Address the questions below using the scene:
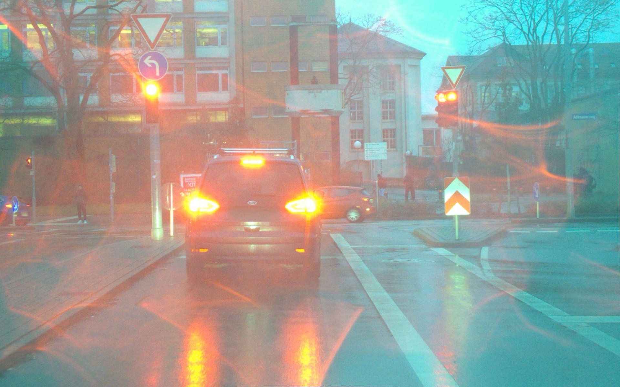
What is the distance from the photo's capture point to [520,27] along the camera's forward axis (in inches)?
978

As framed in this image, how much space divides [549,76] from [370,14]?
5.04 m

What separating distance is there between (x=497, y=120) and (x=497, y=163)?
86 cm

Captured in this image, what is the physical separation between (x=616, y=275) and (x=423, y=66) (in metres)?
5.57

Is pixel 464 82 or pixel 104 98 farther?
pixel 464 82

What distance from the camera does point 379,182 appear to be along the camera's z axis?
22.4 meters

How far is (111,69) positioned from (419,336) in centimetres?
815

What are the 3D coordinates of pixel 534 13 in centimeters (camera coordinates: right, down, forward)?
(444, -342, 2167)

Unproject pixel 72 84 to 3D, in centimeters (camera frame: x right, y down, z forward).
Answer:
(-469, -210, 2208)

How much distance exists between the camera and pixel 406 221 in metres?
22.2

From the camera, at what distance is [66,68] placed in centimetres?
2200

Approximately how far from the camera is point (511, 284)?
22.0 meters

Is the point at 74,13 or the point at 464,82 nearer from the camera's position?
the point at 74,13

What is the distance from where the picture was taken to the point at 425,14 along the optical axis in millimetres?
25113

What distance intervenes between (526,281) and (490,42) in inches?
236

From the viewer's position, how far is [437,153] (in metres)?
22.2

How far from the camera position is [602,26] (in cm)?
2133

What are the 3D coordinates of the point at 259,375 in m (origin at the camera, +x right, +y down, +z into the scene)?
(-0.63, 2.41, 14.43)

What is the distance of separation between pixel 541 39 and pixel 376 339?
677 cm

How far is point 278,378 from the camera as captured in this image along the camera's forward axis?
14.3m

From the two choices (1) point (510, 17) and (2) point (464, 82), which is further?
(2) point (464, 82)
